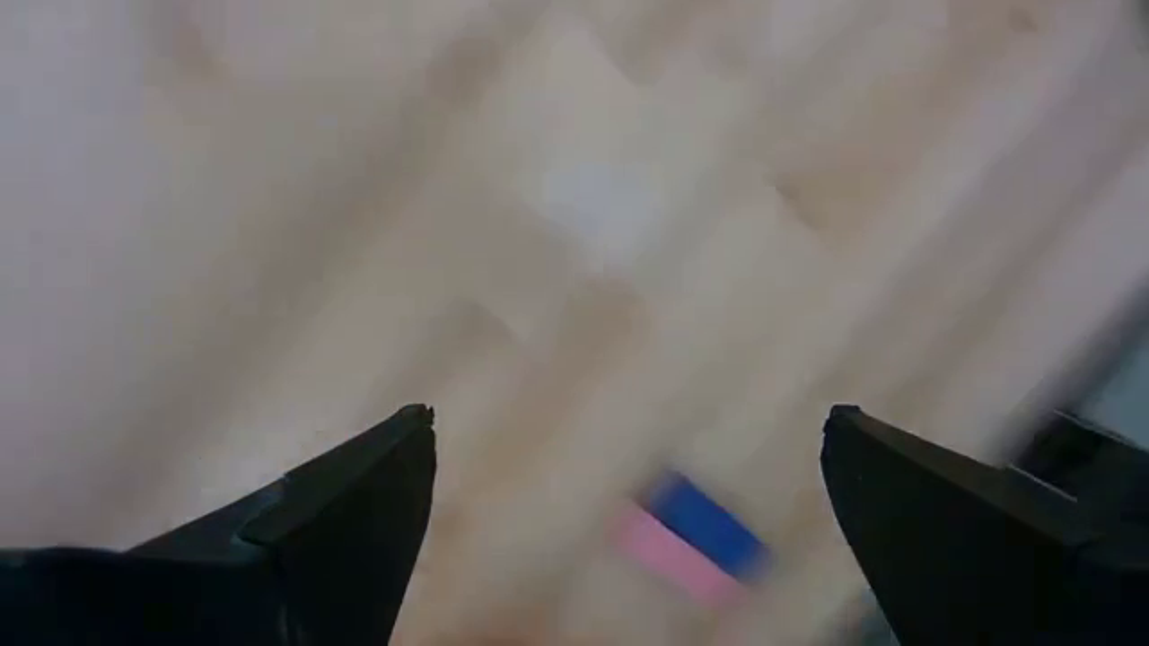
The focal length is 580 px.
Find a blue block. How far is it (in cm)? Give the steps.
Position in the image: (679, 505)
Edge pixels: (693, 546), (723, 508)
Size in pixels = sqrt((723 - 693)^2 + (546 - 508)^2) = 48 px
Actual size: about 2.6 cm
Distance from the camera = focal length * actual size / size in pixels = 580 * 2.6 / 48 = 31.4 cm
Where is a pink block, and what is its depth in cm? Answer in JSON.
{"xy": [652, 544], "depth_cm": 31.6}
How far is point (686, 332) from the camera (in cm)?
30.1
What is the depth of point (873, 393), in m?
0.326
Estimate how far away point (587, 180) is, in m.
0.278
